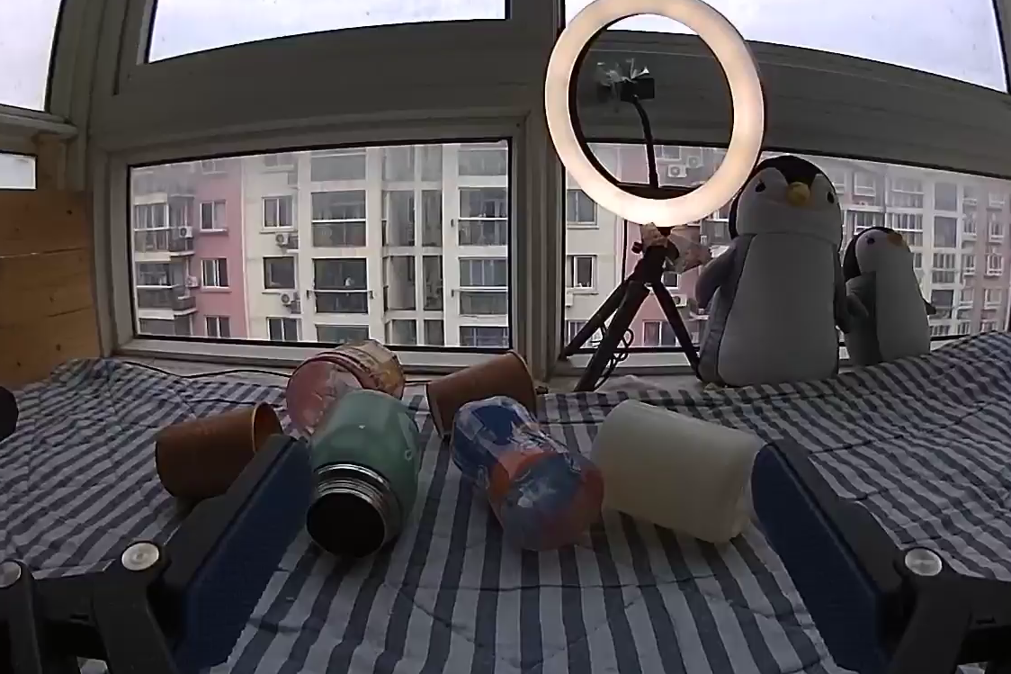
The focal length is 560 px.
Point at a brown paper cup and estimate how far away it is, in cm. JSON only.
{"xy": [499, 375], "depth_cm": 48.1}
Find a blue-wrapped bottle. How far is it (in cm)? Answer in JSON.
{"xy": [544, 489], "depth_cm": 29.8}
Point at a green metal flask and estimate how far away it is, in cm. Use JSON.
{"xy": [364, 444], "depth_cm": 30.6}
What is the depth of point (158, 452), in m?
0.31
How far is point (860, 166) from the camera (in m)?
0.72
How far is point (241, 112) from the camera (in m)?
0.67
